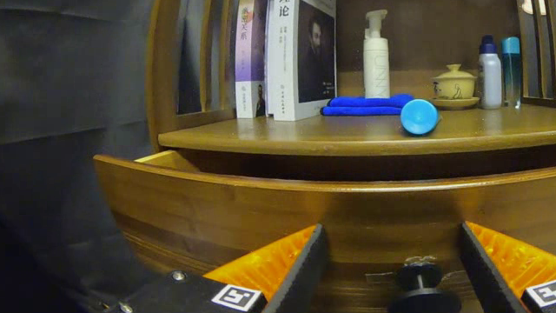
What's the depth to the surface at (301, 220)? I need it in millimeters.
156 mm
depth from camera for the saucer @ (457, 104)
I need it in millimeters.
348 mm
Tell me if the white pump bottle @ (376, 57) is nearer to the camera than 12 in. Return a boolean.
False
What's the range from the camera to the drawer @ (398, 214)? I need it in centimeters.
13.4 cm
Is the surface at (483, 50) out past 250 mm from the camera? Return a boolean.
True
